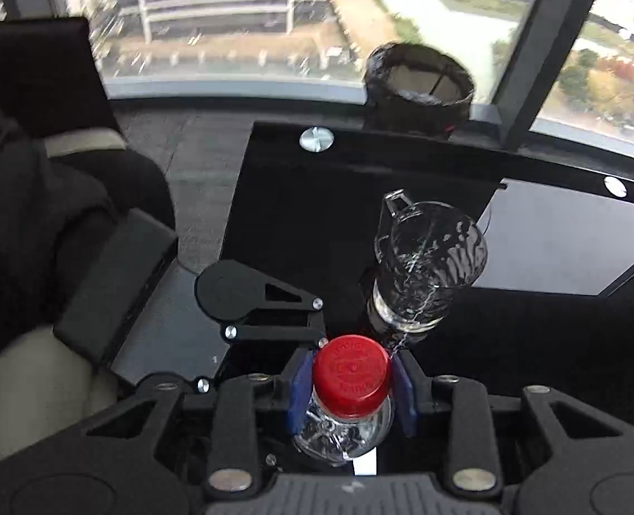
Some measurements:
### Which is the more faraway one, the spot at (496, 310) or the red cap near (351, 374)?
The spot at (496, 310)

### Check whether the distance from the camera to the spot at (236, 16) is below 2000 mm.
Yes

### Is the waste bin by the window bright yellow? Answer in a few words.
No, it's black.

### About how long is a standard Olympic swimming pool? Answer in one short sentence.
An Olympic swimming pool is 50 metres long.

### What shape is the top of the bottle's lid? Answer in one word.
Round

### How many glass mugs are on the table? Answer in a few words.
One glass mug

### Where along the depth axis is the spot at (517, 91), counting from the camera?
1097 mm

### Camera-to-spot at (234, 43) range?
1142 mm

